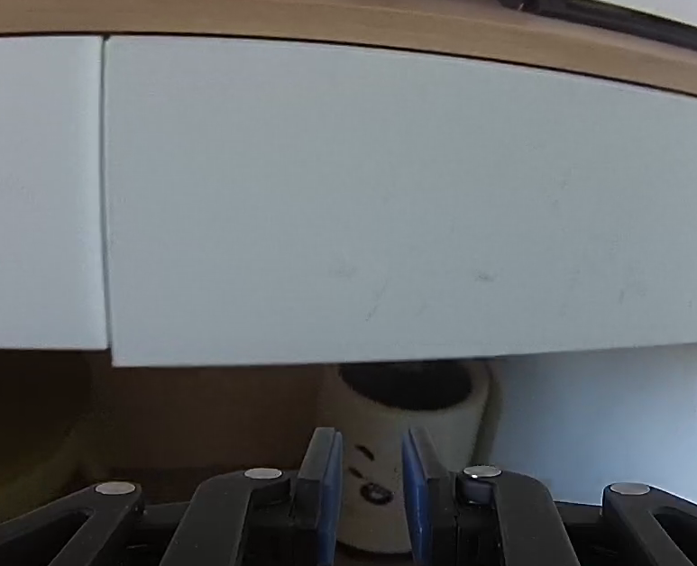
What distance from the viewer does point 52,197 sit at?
28.6cm

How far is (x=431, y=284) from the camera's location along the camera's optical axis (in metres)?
0.355

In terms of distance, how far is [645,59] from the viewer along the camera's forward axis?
1.060ft

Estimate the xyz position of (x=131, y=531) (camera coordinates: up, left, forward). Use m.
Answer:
(-0.035, 0.031, 0.087)

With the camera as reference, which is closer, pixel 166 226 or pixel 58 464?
pixel 166 226

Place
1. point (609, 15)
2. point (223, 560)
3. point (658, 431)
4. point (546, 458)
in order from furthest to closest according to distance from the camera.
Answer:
point (546, 458) → point (658, 431) → point (609, 15) → point (223, 560)

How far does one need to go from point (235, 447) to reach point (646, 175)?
34.23 inches

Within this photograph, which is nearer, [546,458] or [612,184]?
[612,184]

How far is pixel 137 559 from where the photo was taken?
3.47 inches

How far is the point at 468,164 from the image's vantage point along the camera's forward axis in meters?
0.327

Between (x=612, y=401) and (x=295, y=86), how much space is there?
54.7 cm

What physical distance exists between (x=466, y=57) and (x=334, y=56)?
0.064m

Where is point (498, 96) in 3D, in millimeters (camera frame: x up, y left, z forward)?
(90, -72, 314)

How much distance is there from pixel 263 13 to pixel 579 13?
28.2cm

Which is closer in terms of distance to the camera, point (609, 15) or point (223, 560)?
point (223, 560)

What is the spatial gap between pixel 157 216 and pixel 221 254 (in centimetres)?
3.6

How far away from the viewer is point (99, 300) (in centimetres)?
31.6

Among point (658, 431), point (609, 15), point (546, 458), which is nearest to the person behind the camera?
point (609, 15)

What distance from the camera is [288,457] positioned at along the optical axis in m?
1.106

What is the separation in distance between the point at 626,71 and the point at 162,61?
231 mm

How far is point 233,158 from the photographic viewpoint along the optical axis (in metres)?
0.298

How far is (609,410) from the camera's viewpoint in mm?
693

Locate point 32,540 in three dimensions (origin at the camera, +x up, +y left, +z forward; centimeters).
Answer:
(-3.4, 4.3, 8.0)
